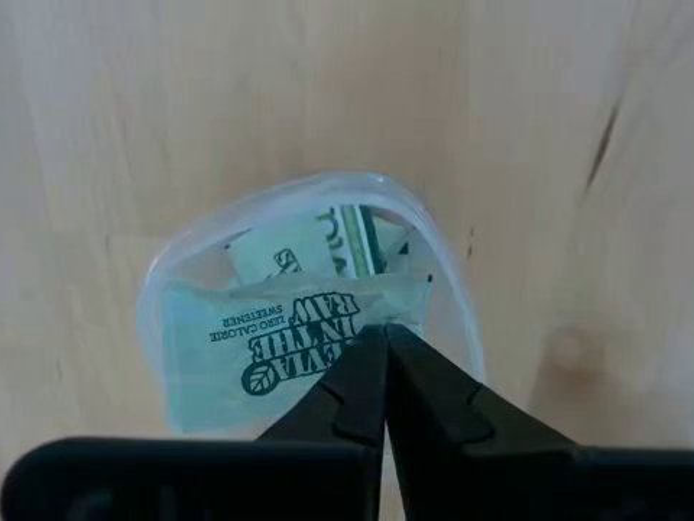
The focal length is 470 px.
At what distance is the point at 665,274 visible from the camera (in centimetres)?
17.0

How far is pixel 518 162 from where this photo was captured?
0.514ft

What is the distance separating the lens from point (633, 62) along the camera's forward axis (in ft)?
0.481

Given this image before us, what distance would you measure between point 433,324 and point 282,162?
7.9 cm

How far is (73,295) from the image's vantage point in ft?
0.570

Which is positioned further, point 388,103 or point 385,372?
point 388,103

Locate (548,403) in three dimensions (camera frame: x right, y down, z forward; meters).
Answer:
(0.080, 0.057, 0.189)

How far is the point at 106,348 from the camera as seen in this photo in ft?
0.594

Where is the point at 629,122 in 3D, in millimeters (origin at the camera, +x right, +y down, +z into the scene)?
(90, -44, 152)

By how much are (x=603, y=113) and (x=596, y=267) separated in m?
0.052

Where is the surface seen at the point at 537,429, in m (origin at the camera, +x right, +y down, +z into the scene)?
(0.025, 0.022, 0.062)

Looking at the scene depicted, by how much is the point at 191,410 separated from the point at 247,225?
6.2 cm

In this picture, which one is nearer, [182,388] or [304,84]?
[182,388]

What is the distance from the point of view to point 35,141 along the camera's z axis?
0.154 metres

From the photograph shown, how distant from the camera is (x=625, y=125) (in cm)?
15.3

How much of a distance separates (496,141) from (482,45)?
2.9 cm

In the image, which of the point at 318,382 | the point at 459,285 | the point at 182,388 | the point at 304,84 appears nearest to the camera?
the point at 318,382

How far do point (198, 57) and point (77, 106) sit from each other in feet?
0.147

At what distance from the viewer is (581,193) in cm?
16.0

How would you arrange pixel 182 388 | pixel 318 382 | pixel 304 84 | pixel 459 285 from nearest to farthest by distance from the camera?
pixel 318 382 < pixel 182 388 < pixel 304 84 < pixel 459 285

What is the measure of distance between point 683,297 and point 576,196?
5.8 cm

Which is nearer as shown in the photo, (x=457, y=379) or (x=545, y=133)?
(x=457, y=379)

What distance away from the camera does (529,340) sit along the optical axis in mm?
179
